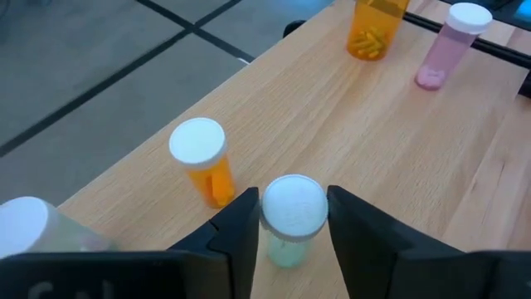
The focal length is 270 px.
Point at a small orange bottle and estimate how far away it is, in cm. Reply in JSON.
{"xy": [197, 140], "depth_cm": 12.5}
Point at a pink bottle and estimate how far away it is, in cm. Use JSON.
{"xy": [469, 19], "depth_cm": 17.6}
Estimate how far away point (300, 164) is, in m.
0.187
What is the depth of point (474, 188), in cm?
33.5
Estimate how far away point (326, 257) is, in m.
0.154
